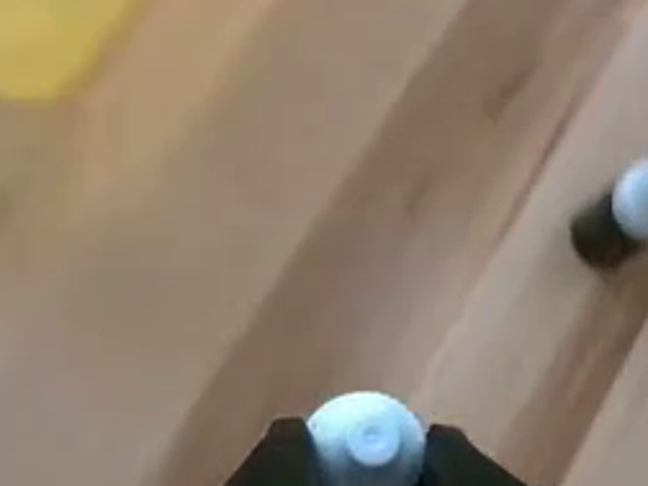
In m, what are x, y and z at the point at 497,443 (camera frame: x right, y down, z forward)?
(0.043, 0.050, 0.205)

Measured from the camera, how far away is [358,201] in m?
0.220

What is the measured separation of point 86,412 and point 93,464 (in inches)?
0.48

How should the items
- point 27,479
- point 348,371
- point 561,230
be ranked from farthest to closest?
point 561,230 > point 348,371 > point 27,479

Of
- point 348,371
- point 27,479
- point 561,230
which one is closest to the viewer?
point 27,479

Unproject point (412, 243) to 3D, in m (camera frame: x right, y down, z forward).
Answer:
(0.023, 0.000, 0.219)

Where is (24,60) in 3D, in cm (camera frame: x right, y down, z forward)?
(-7.6, -4.6, 21.5)

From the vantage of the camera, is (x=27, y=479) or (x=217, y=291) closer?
(x=27, y=479)

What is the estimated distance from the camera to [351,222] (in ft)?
0.716

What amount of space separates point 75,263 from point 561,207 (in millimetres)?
129

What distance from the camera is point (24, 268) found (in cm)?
20.1

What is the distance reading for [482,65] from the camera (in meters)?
0.240

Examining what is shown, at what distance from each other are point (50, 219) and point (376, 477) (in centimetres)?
13.3

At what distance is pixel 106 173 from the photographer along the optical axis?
212mm

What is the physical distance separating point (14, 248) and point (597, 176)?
15.6 centimetres

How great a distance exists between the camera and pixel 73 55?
0.217 meters

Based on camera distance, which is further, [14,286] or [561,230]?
[561,230]

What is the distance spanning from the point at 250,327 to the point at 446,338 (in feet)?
0.163

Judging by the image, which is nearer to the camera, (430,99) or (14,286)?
(14,286)

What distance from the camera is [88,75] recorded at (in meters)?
0.220

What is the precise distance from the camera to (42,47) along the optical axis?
0.217 m

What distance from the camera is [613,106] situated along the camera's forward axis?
24.2 centimetres
